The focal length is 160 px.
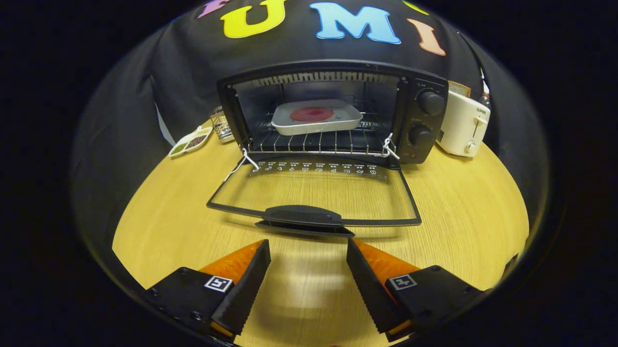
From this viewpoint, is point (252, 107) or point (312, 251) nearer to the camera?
point (312, 251)

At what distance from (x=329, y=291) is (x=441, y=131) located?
41.1 centimetres

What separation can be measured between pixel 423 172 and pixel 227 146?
41.7 centimetres

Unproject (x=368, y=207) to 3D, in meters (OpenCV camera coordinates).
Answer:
(0.076, 0.050, 0.193)

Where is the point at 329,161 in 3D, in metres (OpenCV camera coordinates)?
(0.033, -0.023, 0.256)

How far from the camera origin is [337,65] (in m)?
0.148

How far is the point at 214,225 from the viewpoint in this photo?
187mm

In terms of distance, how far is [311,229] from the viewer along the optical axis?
0.489 feet

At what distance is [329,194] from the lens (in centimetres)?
21.6

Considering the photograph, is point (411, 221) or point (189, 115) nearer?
point (411, 221)

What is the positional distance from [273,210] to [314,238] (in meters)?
0.062

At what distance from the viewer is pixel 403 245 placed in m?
0.147

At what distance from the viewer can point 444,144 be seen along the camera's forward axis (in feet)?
0.848

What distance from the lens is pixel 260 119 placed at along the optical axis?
0.291 metres

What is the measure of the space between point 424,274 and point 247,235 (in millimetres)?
188

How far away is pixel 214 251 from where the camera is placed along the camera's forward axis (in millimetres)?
155

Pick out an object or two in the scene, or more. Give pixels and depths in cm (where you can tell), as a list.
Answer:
- little wire basket (219, 123)
- white tray (316, 126)
- black toaster oven (421, 119): 17.0 cm
- white pop-up toaster (464, 127)

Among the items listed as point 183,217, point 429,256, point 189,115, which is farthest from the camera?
point 189,115
